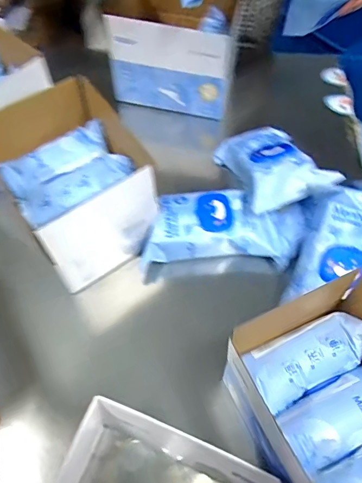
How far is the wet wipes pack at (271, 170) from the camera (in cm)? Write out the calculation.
Edges: (214, 152), (344, 179)
True span ≈ 25.0 cm
Span in pixels = √((344 - 214)² + (179 - 152)²) = 133 px
Focal length ≈ 420 px
Depth = focal length · true span / span in pixels = 420 · 25.0 / 133 = 78.9 cm
